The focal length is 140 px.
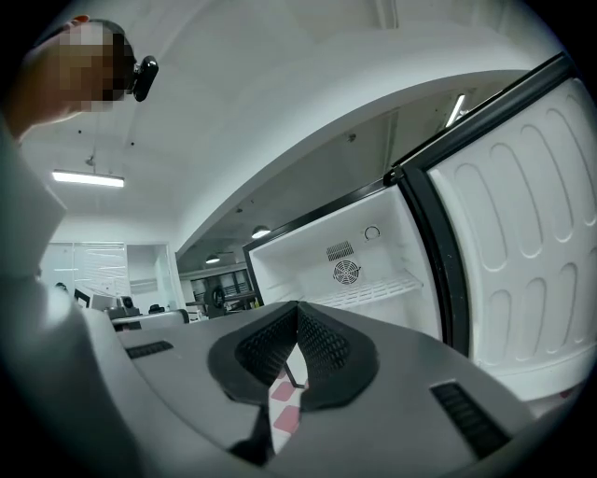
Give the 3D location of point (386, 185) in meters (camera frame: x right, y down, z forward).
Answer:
(0.159, -0.092, 0.226)

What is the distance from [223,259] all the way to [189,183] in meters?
3.62

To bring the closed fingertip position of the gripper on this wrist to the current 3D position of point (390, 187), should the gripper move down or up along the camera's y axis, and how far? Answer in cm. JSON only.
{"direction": "up", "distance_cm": 14.1}

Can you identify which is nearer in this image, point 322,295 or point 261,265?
point 261,265

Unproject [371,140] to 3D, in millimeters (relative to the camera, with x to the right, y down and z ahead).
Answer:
(1574, -2064, 2537)

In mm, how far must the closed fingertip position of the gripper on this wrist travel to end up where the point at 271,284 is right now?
305

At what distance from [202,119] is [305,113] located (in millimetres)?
1736

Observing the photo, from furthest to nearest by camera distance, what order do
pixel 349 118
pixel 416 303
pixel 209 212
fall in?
pixel 209 212 > pixel 349 118 > pixel 416 303

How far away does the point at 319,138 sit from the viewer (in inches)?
46.40

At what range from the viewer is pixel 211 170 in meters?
1.85

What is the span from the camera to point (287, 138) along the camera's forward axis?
4.024ft

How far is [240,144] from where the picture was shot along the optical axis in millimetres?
1563

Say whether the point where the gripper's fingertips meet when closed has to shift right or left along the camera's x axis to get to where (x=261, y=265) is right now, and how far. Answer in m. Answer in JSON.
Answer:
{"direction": "left", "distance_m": 0.098}

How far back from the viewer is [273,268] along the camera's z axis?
1.376 feet

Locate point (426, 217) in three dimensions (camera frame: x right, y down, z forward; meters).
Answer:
(0.181, -0.025, 0.160)

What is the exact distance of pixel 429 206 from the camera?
0.15 m

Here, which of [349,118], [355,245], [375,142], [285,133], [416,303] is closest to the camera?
[416,303]

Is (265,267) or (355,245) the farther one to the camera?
(355,245)

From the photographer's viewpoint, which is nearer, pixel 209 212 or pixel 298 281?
pixel 298 281

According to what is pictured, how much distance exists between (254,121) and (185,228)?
7.628 feet

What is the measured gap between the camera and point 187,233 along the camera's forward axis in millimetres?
2317

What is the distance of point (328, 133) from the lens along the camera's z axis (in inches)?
44.96

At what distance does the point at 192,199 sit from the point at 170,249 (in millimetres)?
1491

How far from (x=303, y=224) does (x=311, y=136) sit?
1215 mm

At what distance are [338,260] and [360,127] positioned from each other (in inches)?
113.46

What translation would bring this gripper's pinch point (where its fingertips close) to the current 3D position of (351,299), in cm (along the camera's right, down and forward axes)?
(13.3, 10.2, 20.9)

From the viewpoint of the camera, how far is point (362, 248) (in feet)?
1.43
